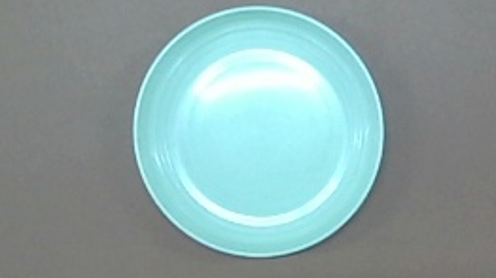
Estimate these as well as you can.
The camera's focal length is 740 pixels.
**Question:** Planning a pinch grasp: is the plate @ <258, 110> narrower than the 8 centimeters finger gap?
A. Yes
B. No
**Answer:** B.

